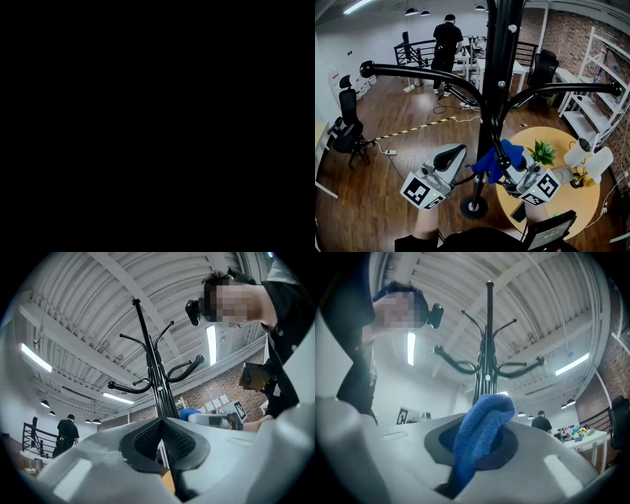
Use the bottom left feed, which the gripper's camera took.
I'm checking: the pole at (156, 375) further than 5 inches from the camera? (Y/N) Y.
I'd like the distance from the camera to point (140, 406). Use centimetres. Estimated at 339.3 centimetres.
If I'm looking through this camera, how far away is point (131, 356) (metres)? It's roughly 1.774 metres from the lens.
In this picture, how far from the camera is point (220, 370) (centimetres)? The depth is 223.1 centimetres.
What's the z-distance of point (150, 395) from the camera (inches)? Around 114.7 inches.
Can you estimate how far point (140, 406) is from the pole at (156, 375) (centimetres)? Looks like 353.7 centimetres.
